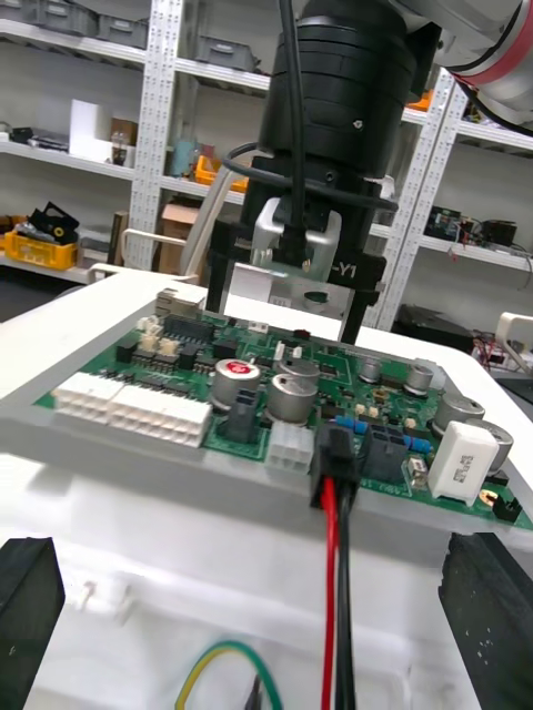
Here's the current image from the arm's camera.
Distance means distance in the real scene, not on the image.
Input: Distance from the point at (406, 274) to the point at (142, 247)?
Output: 1.52 m
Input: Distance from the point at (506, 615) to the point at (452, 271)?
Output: 3.04 m
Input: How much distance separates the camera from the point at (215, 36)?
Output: 2.51 m
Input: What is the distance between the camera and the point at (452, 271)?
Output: 2.82 m
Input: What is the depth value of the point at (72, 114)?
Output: 2.42 m
